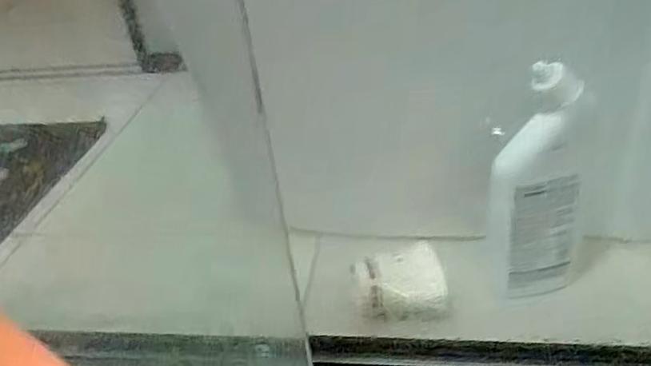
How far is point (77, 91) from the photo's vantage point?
112.0 centimetres

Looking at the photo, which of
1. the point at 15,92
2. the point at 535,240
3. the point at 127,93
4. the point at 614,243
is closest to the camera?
the point at 535,240

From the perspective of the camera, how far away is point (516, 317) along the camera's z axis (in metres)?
0.666

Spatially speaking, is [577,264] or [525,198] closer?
[525,198]

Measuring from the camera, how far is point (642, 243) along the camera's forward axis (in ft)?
2.043

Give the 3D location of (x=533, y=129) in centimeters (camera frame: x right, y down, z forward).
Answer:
(18.0, -4.7, 49.8)

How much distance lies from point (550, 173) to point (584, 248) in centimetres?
15.9

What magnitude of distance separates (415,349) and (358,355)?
0.167 feet

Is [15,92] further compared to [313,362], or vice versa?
[15,92]

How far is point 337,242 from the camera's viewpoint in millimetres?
678

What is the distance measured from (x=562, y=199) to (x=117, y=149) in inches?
34.89

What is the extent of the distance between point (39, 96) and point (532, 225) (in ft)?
3.369

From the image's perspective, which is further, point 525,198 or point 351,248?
point 351,248

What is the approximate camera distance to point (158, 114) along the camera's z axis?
1.048 meters

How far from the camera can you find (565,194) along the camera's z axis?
1.742 ft

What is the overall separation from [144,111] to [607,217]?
0.782 metres

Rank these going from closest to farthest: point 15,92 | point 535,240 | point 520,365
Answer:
point 520,365, point 535,240, point 15,92

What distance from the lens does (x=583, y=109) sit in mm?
476

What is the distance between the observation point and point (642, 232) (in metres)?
0.616

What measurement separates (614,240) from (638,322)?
0.375ft

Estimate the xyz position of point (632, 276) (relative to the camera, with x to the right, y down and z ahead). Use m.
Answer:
(0.342, 0.104, 0.641)

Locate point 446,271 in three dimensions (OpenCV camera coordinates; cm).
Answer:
(14.0, 10.2, 66.5)

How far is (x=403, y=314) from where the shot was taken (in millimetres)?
595
